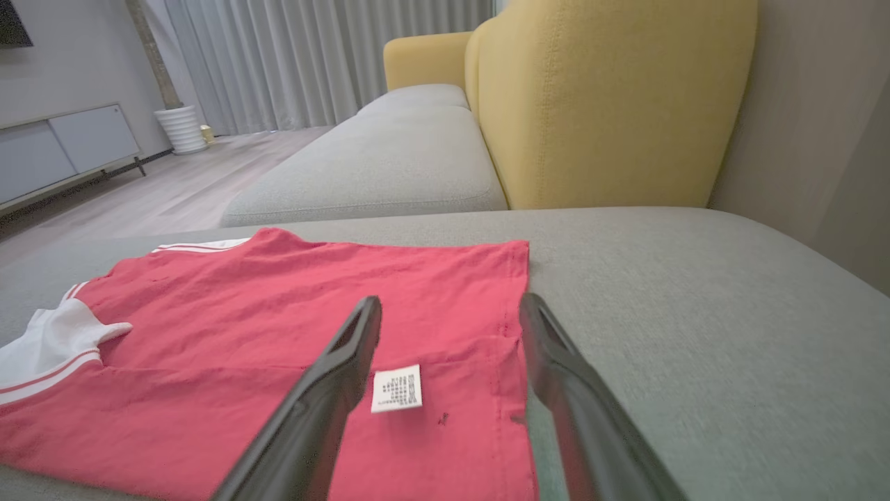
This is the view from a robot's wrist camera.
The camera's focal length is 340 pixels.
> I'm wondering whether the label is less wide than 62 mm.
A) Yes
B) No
A
